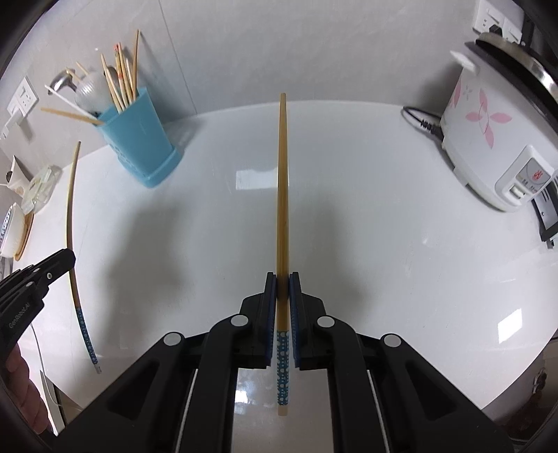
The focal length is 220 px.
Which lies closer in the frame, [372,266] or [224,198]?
[372,266]

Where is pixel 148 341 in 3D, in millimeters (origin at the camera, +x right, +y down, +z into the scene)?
(-157, 132, 185)

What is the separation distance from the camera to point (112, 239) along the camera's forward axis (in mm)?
247

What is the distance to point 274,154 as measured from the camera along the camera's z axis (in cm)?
29.2

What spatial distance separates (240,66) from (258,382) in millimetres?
431

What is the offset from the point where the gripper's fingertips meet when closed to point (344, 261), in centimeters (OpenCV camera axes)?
(6.2, 0.0, 9.0)

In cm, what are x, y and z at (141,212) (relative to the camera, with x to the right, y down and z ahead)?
(-20.8, -2.1, 26.3)

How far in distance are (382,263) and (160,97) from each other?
0.448 meters

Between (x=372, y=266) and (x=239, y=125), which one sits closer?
(x=372, y=266)

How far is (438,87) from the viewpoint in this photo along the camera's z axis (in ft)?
0.922

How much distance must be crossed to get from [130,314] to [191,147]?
269mm

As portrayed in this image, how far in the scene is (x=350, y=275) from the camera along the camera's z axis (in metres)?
0.212

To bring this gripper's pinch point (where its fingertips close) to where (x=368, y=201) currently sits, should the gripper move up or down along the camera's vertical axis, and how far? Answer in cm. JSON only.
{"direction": "up", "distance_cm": 6.8}

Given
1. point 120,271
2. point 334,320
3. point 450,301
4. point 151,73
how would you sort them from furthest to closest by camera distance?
point 151,73 → point 120,271 → point 450,301 → point 334,320

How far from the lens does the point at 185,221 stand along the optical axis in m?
0.252

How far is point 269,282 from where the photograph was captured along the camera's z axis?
0.371ft

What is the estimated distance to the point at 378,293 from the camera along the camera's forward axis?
0.201 m

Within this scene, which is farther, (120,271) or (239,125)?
(239,125)

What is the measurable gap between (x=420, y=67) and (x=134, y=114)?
1.526 feet

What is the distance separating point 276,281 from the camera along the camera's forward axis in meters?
0.118

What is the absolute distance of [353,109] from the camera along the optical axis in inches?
13.30

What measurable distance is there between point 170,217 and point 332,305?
225 mm

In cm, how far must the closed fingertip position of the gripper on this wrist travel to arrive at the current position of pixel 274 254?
9.9

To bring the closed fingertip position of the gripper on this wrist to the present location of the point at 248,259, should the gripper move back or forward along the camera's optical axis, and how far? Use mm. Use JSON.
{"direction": "forward", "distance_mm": 97}

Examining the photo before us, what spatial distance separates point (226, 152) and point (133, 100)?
0.174 m

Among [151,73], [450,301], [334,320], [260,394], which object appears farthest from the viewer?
[151,73]

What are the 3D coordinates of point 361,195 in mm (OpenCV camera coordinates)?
(96, -39, 255)
